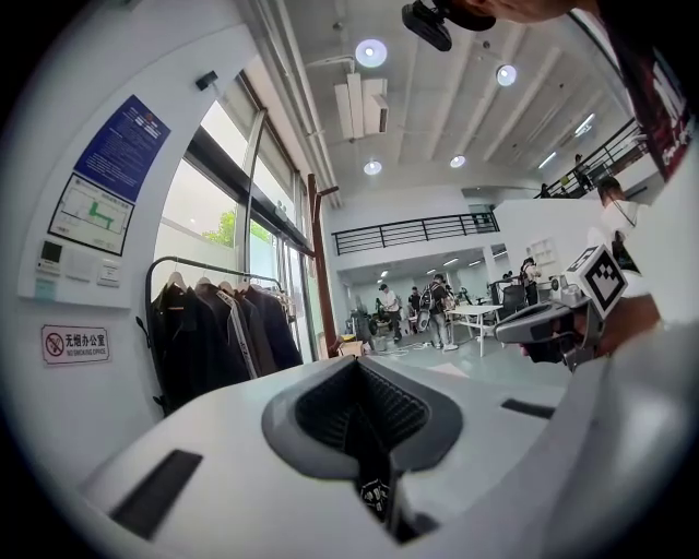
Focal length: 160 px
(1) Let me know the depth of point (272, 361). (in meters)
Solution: 0.73 m
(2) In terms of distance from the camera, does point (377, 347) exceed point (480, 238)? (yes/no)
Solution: no
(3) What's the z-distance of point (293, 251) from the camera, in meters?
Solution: 2.82 m
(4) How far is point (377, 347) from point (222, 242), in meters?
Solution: 3.72 m
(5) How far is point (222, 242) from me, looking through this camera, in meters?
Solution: 1.21 m
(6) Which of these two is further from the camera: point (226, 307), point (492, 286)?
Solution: point (492, 286)
